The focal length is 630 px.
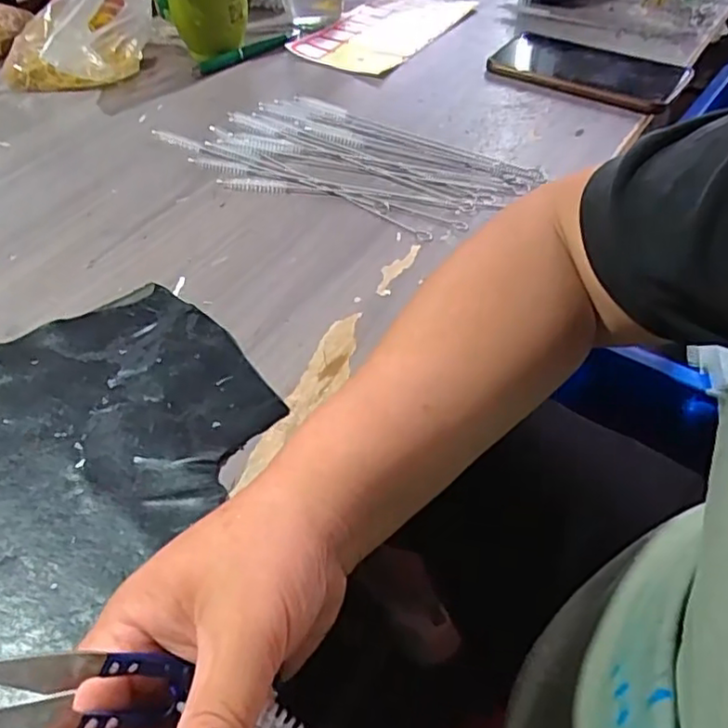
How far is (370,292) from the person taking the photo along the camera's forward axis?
408 millimetres

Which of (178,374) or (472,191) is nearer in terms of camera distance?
(178,374)

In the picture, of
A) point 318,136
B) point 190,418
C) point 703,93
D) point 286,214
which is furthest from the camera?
point 703,93

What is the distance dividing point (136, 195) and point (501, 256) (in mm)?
305

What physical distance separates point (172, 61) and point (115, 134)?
0.481ft

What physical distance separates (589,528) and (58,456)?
1.134 ft

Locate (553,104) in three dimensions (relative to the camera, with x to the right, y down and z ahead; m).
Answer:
(0.165, -0.228, 0.546)

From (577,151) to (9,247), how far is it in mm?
443

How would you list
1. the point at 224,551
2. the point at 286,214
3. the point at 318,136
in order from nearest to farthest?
the point at 224,551 < the point at 286,214 < the point at 318,136

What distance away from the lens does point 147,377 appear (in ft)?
1.20

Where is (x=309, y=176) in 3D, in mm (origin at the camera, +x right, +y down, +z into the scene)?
(-43, -149, 484)

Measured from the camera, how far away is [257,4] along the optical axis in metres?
0.69

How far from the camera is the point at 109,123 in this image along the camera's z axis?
1.773ft

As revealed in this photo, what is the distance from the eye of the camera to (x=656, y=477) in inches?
18.42

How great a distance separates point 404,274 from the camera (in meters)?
0.42

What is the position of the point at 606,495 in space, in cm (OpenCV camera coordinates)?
(16.6, 8.8, 46.0)

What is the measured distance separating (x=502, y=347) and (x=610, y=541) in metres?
0.23

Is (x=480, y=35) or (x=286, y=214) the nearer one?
(x=286, y=214)

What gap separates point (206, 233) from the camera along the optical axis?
17.62 inches

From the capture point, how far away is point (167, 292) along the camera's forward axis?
40.7cm

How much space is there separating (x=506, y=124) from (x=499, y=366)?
1.035 feet

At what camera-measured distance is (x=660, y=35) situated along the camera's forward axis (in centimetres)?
62.3

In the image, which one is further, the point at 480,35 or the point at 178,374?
the point at 480,35
